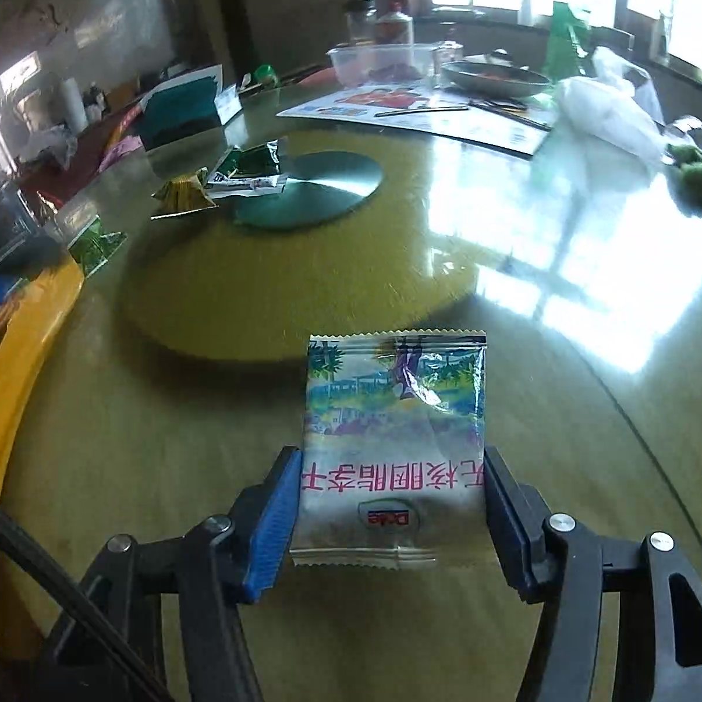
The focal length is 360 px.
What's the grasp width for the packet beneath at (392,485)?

2.1in.

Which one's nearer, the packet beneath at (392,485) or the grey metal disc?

The packet beneath.

